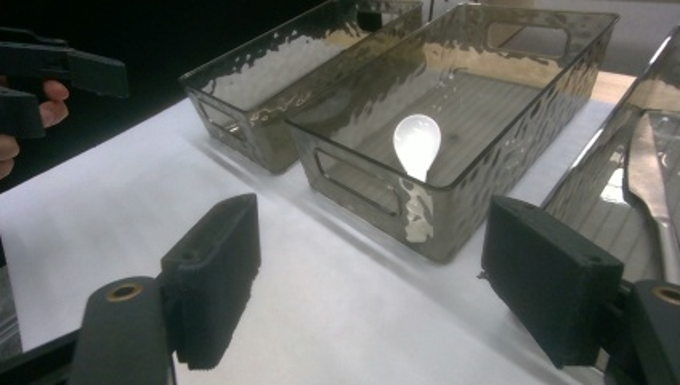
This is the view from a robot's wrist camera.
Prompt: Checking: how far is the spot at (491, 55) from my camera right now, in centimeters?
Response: About 39.3 centimeters.

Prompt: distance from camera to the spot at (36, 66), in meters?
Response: About 0.233 meters.

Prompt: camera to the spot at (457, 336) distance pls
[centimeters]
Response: About 20.8 centimeters.

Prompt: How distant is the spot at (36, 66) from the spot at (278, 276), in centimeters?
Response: About 21.9 centimeters.

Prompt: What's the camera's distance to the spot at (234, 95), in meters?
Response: About 0.443 meters.

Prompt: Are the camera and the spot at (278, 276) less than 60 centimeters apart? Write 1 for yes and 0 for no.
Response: 1

